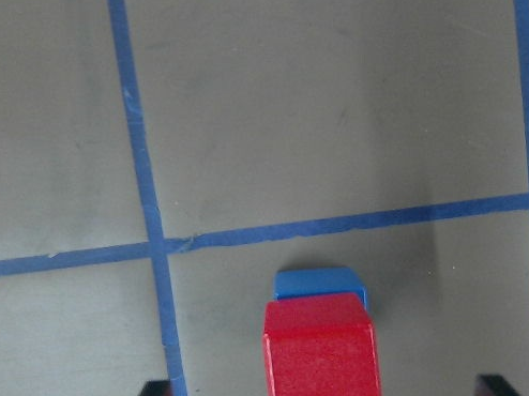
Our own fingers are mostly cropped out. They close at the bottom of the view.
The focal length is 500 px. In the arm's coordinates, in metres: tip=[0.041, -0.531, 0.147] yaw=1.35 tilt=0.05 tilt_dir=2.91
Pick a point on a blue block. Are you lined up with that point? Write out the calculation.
Blue block: pixel (297, 283)
Spot straight below the gripper: (312, 339)
Error right in the image ≈ -0.005 m
Error up in the image ≈ 0.011 m
Image right, in the arm's axes = (cos(yaw), sin(yaw)) = (cos(1.35), sin(1.35)) = (0.219, 0.976)
Image up, in the arm's axes = (-sin(yaw), cos(yaw)) = (-0.976, 0.219)
Move = error right × image right + error up × image up = -0.005 × (0.219, 0.976) + 0.011 × (-0.976, 0.219) = (-0.012, -0.002) m
New position = tip + move = (0.041, -0.531) + (-0.012, -0.002) = (0.029, -0.533) m
Distance to move = √((-0.012)² + (-0.002)²) = 0.012 m
Lined up (within 0.02 m)? 0.012 < 0.02, so yes
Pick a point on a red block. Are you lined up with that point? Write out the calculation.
Red block: pixel (318, 337)
Spot straight below the gripper: (312, 339)
Error right in the image ≈ 0.003 m
Error up in the image ≈ 0.001 m
Image right, in the arm's axes = (cos(yaw), sin(yaw)) = (cos(1.35), sin(1.35)) = (0.219, 0.976)
Image up, in the arm's axes = (-sin(yaw), cos(yaw)) = (-0.976, 0.219)
Move = error right × image right + error up × image up = 0.003 × (0.219, 0.976) + 0.001 × (-0.976, 0.219) = (0.000, 0.003) m
New position = tip + move = (0.041, -0.531) + (0.000, 0.003) = (0.041, -0.528) m
Distance to move = √(0.000² + 0.003²) = 0.003 m
Lined up (within 0.02 m)? 0.003 < 0.02, so yes
